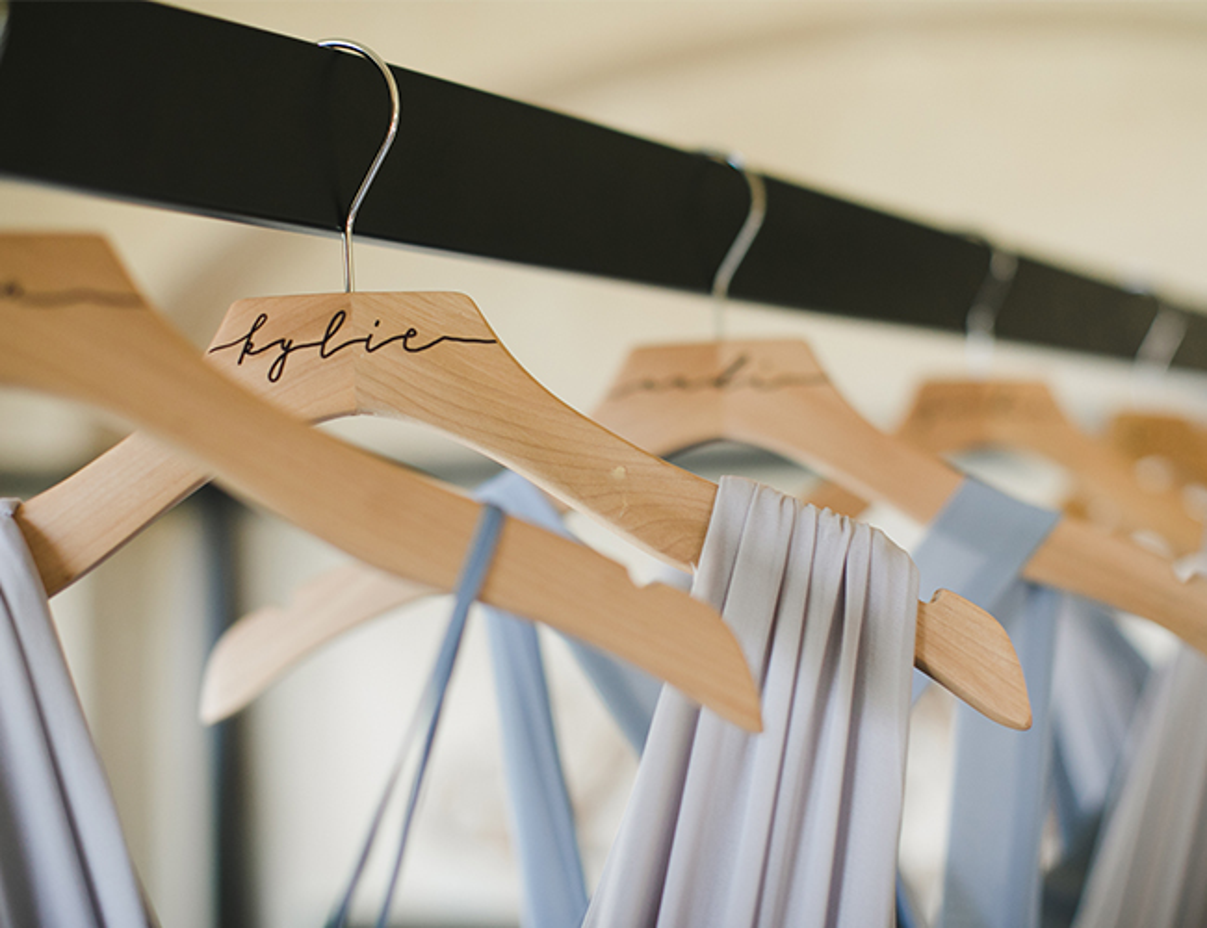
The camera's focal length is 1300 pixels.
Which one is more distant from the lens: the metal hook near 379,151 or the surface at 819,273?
The surface at 819,273.
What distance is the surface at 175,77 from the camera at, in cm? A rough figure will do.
40cm.
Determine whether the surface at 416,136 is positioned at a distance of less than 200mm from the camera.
Nope.
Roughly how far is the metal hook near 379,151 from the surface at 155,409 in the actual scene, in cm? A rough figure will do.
13cm.
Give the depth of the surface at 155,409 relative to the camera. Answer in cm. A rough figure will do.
36cm.
